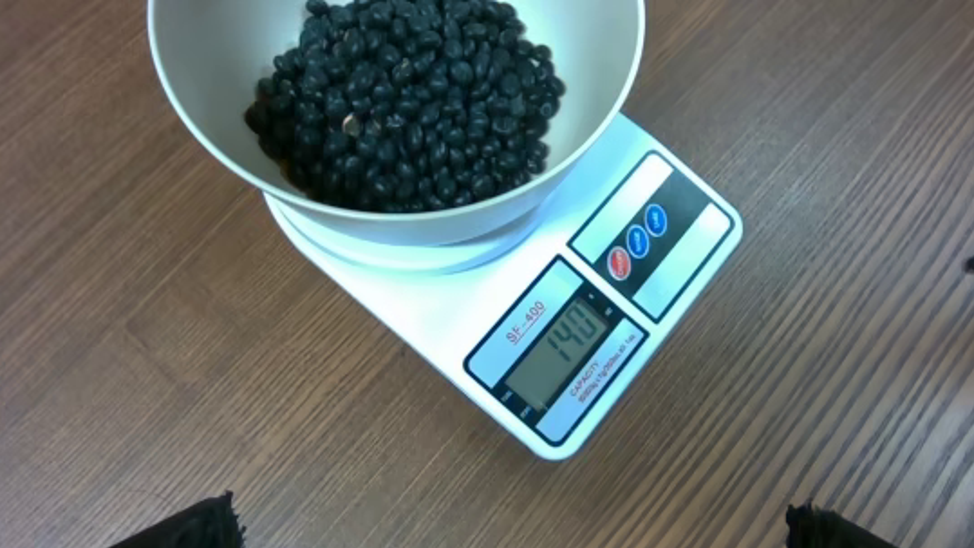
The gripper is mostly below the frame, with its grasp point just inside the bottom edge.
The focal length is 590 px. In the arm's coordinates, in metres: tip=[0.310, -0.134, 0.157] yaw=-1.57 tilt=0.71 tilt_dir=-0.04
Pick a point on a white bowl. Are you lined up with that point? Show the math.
White bowl: at (219, 38)
Going straight down, the gripper lands at: (509, 500)
Offset right in the image ≈ -0.115 m
Offset up in the image ≈ 0.169 m
Image right, in the arm's axes = (cos(yaw), sin(yaw)) = (cos(-1.57), sin(-1.57)) = (0.001, -1.000)
Image up, in the arm's axes = (-sin(yaw), cos(yaw)) = (1.000, 0.001)
Move = offset right * image right + offset up * image up = -0.115 * (0.001, -1.000) + 0.169 * (1.000, 0.001) = (0.169, 0.115) m
Target = tip + move = (0.310, -0.134) + (0.169, 0.115) = (0.479, -0.019) m
Distance to move = sqrt(0.169^2 + 0.115^2) = 0.204 m
Lined up (within 0.02 m)? 0.204 >= 0.02, so no
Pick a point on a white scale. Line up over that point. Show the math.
White scale: at (539, 308)
Going straight down, the gripper lands at: (509, 500)
Offset right in the image ≈ 0.011 m
Offset up in the image ≈ 0.084 m
Image right, in the arm's axes = (cos(yaw), sin(yaw)) = (cos(-1.57), sin(-1.57)) = (0.001, -1.000)
Image up, in the arm's axes = (-sin(yaw), cos(yaw)) = (1.000, 0.001)
Move = offset right * image right + offset up * image up = 0.011 * (0.001, -1.000) + 0.084 * (1.000, 0.001) = (0.084, -0.011) m
Target = tip + move = (0.310, -0.134) + (0.084, -0.011) = (0.394, -0.145) m
Distance to move = sqrt(0.084^2 + (-0.011)^2) = 0.085 m
Lined up to begin with (within 0.02 m)? 0.085 >= 0.02, so no
